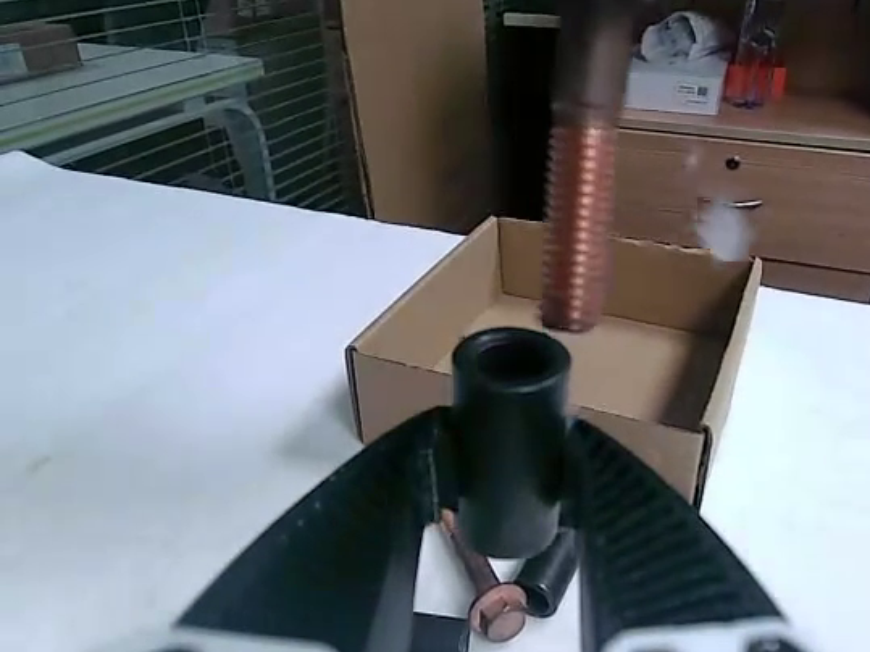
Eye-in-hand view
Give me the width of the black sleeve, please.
About 0.8 inches.
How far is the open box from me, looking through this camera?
About 11.9 inches.
